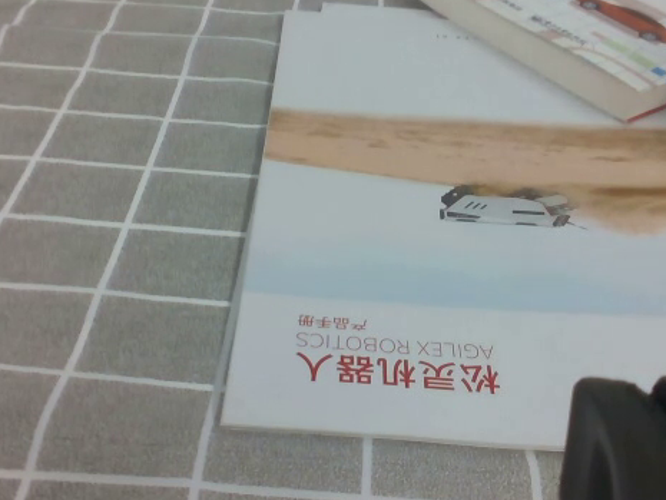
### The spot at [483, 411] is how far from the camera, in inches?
Roughly 10.2 in.

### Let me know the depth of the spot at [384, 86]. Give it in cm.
Roughly 40.6 cm.

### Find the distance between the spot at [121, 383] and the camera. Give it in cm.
Roughly 27.4 cm.

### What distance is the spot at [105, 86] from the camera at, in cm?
Roughly 41.3 cm.

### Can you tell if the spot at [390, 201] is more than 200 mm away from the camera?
Yes.

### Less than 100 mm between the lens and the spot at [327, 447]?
No.

